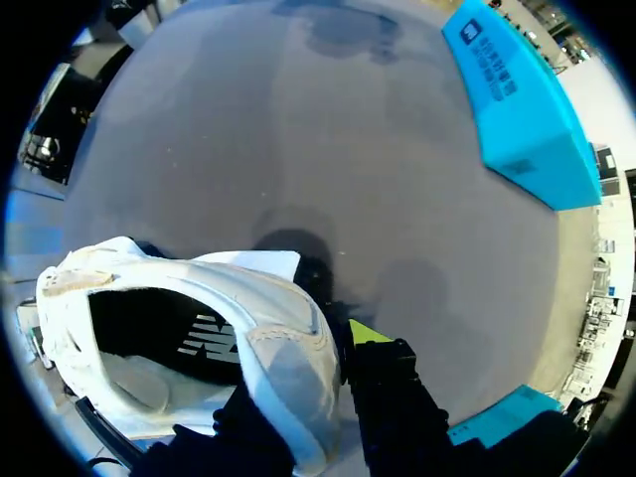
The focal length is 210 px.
Seen from the camera, the spot at x=445, y=188 lies at a depth of 192 mm.
Seen from the camera, the spot at x=317, y=232 lies at a depth of 171 mm.
Seen from the camera, the spot at x=417, y=136 lies at a depth of 188 mm.
Seen from the camera, the spot at x=395, y=277 lies at a depth of 182 mm.
Seen from the camera, the spot at x=469, y=220 lies at a depth of 198 mm.
Seen from the camera, the spot at x=269, y=242 lies at a depth of 165 mm.
